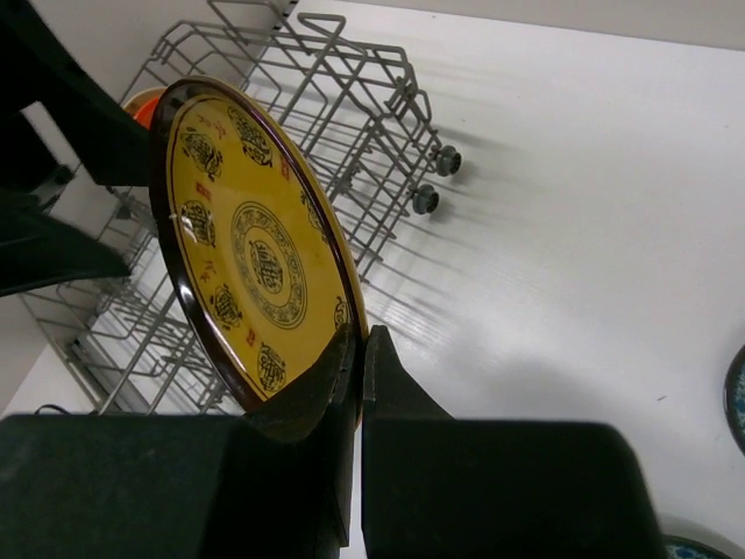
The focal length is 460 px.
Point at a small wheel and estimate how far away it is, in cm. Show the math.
Position in the image: (425, 200)
Endpoints: (425, 184), (425, 213)
Span in the image = 213 - 184 = 29 px
Physical span ≈ 3.3 cm
Depth = focal length × physical span / span in the image = 460 × 3.3 / 29 = 52.3 cm
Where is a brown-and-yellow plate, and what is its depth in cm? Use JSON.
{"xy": [260, 262], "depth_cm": 19.7}
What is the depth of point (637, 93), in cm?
48.7
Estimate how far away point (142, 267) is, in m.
0.739
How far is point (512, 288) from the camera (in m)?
0.478
